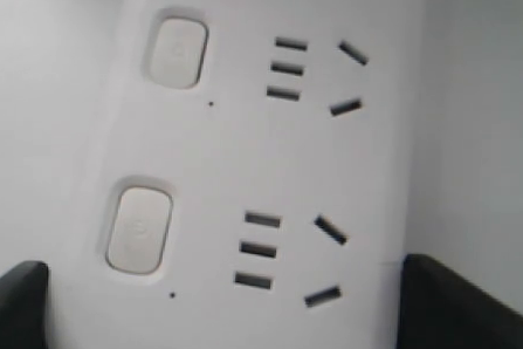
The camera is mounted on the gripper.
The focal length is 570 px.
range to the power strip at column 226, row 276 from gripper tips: 13 mm.
